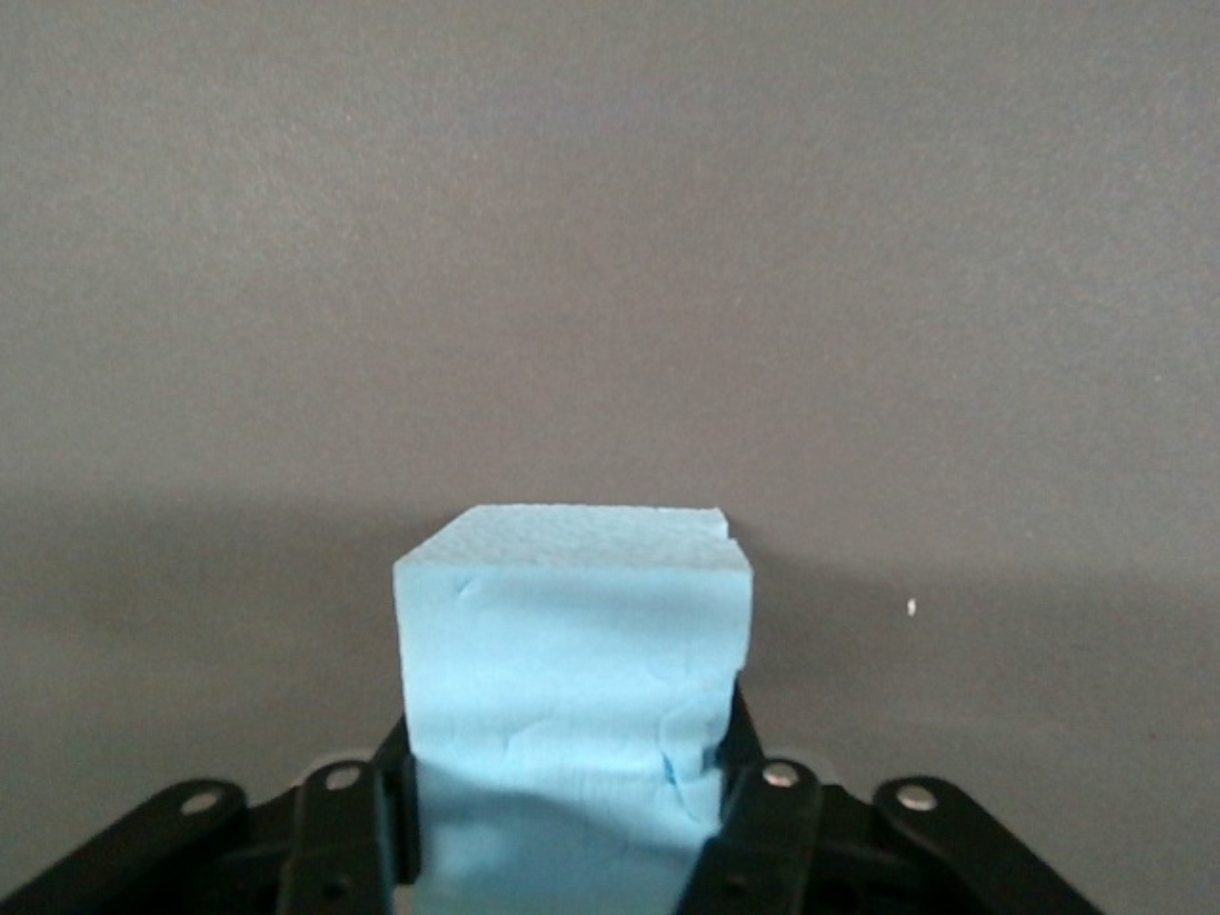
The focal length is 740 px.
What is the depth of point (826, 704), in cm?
17.1
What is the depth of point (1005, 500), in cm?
16.5
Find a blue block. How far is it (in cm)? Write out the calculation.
Location: (574, 637)
Opposite edges: (406, 710), (729, 710)
Apparent span = 729 - 406 = 323 px
Physical span: about 5.4 cm
Distance = focal length * physical span / apparent span = 740 * 5.4 / 323 = 12.4 cm
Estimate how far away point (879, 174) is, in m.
0.160
